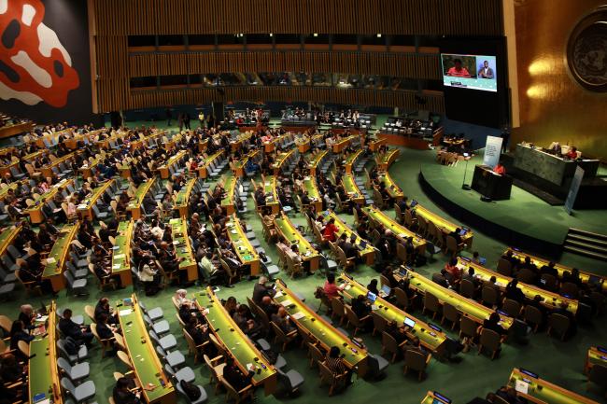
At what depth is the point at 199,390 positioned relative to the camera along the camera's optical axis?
8438 millimetres

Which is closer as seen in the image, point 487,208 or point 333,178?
point 487,208

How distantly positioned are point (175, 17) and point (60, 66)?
7852 millimetres

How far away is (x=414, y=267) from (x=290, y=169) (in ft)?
34.7

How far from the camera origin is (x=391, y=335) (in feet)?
32.0

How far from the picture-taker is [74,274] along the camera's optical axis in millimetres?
12664

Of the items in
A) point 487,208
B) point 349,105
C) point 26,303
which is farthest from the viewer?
point 349,105

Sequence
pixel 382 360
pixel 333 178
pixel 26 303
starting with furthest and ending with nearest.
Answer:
pixel 333 178
pixel 26 303
pixel 382 360

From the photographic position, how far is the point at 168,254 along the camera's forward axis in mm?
13008

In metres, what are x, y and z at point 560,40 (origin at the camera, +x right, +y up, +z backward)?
(10.60, 6.66, -18.42)

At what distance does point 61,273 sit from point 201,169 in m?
9.90

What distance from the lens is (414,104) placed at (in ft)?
95.9

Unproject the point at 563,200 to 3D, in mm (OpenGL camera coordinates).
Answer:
(9924, 71, -17062)

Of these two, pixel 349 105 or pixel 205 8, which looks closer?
pixel 205 8

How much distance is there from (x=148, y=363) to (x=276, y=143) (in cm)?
1853

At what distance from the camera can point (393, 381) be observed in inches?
366

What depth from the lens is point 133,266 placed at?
12.8m

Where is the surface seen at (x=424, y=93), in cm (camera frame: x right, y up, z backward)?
(772, 692, -2856)

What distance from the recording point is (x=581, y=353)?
10.1 meters

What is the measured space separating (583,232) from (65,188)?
755 inches

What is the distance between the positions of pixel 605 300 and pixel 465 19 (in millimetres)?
18125

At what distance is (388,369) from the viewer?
31.5 feet

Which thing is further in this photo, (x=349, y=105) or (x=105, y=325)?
(x=349, y=105)
